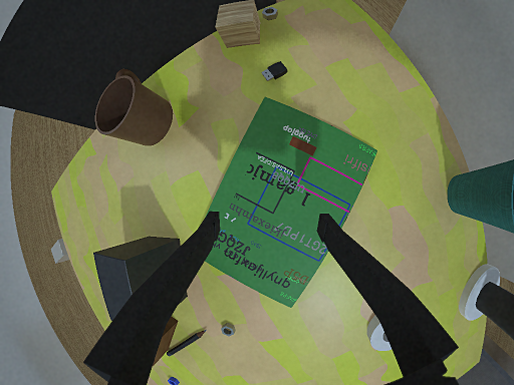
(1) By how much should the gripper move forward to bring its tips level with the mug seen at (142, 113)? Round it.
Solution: 8 cm
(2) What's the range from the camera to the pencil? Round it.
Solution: 23 cm
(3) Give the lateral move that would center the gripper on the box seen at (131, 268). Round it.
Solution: 12 cm left
